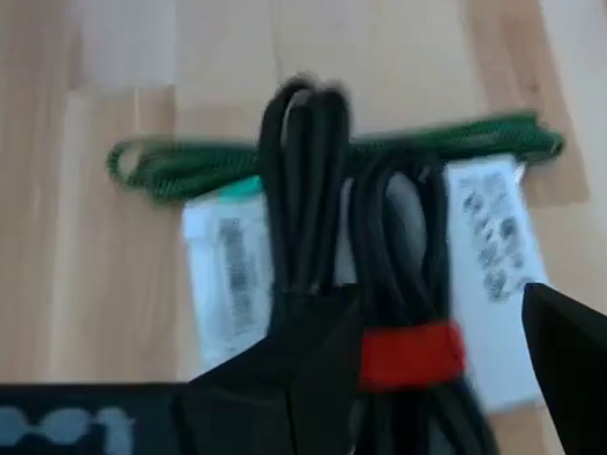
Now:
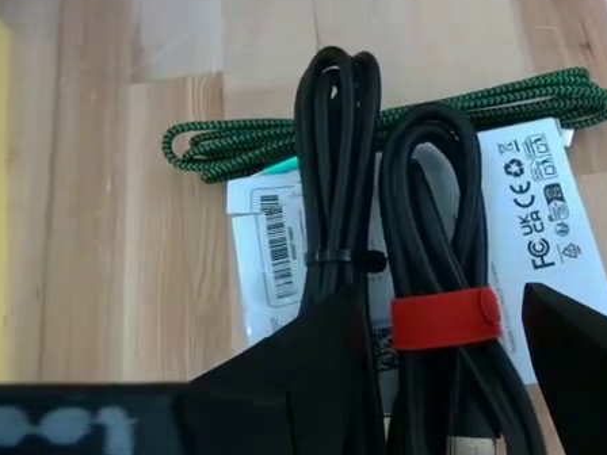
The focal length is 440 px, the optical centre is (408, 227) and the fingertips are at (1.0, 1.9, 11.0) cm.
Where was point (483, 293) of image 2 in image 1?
[450, 327]
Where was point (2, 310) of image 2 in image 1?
out of view
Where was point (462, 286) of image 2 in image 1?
[431, 320]
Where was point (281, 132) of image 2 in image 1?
[240, 154]
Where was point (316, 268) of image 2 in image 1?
[282, 300]
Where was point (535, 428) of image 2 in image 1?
[494, 453]
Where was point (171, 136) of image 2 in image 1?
[118, 151]
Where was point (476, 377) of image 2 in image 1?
[441, 405]
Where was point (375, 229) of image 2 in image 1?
[344, 263]
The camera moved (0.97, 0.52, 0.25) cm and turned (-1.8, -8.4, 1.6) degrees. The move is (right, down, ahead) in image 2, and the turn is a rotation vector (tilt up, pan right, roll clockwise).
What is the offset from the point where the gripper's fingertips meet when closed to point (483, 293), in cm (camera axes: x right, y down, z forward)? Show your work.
In image 1: (450, 327)
Lens distortion: small
Without the rotation = (450, 327) rotated by (1.8, 8.4, -1.6) degrees = (519, 313)
Disparity in x = 519 - 483 = 36 px
Pixels from centre = 519 - 408 = 111 px
Depth = (focal length × move right - pixels from centre × move ahead) / disparity = (440 × 0.97 - 111 × 0.25) / 36 = (426.8 - 27.75) / 36 = 399.05 / 36 = 11.1 cm
Right of the camera = (x - centre x) × depth / focal length = (483 - 408) × 11.1 / 440 = 1.9 cm
Down from the camera = (y - centre y) × depth / focal length = (293 - 227) × 11.1 / 440 = 1.7 cm
Offset = (right, down, depth) - fingertips = (1.9, 1.7, 11.1) - (1.0, 1.9, 11.0) = (0.9, -0.2, 0.1) cm
Between the fingers? yes
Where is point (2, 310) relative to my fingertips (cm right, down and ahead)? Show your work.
In image 1: out of view, so can't triangulate
Depth ≈ 17.7 cm
Right of the camera ≈ -16.6 cm
Down from the camera ≈ 3.4 cm
Offset = (right, down, depth) - fingertips = (-16.6, 3.4, 17.7) - (1.0, 1.9, 11.0) = (-17.6, 1.5, 6.7) cm
Between the fingers? no
